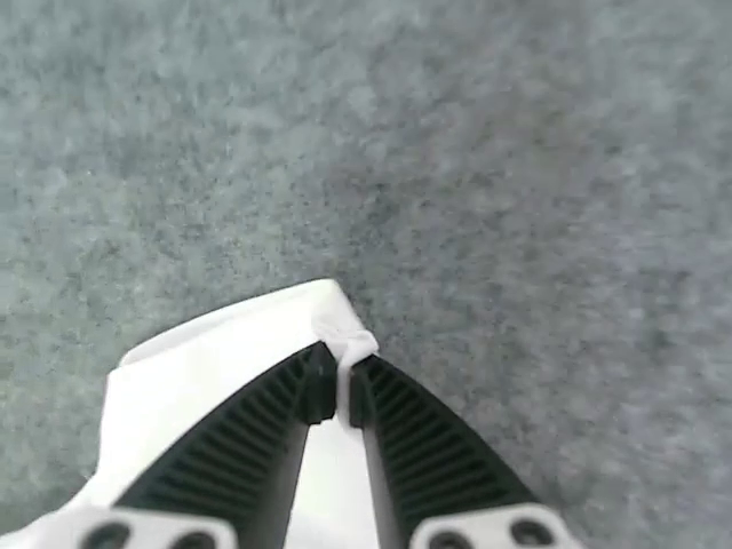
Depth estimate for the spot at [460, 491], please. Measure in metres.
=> approx. 0.086 metres
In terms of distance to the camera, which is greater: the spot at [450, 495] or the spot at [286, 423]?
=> the spot at [286, 423]
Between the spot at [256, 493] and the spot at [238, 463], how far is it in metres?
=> approx. 0.007 metres
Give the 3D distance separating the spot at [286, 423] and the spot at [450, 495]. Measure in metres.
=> approx. 0.036 metres
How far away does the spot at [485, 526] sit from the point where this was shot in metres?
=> approx. 0.074 metres
